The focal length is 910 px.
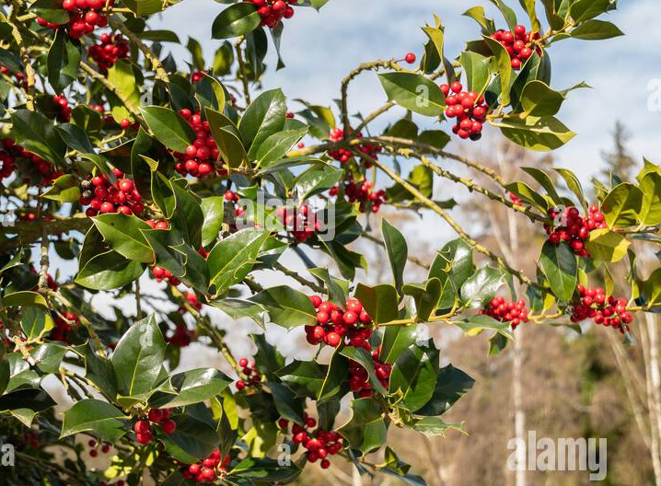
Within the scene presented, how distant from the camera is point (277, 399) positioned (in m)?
1.86

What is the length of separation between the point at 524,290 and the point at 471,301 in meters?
0.50

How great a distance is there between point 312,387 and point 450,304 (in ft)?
1.07

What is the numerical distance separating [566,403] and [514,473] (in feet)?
9.63

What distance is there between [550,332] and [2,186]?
2782 centimetres

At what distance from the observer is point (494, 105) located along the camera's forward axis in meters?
1.97

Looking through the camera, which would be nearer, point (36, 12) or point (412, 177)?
point (36, 12)

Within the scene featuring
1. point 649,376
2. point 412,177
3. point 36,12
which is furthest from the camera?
point 649,376

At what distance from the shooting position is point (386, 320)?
172cm

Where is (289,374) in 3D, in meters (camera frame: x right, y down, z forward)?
(-0.09, 0.27, 1.87)

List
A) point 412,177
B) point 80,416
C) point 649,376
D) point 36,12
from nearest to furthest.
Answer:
point 80,416 < point 36,12 < point 412,177 < point 649,376

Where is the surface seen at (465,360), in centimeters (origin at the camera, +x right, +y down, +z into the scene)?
(369, 323, 2507)

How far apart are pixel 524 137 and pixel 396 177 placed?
0.28 m

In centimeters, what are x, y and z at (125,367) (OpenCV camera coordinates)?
(-35, 21, 153)

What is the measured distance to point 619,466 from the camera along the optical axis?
31.9 metres

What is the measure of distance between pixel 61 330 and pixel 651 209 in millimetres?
1413

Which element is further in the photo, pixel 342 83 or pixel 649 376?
pixel 649 376

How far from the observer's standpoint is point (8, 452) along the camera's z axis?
247cm

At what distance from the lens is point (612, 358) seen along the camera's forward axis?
107 feet

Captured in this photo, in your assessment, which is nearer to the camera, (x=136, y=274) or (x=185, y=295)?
(x=136, y=274)

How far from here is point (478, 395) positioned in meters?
29.8

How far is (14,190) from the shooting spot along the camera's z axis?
2.77m

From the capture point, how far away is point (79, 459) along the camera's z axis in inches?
121
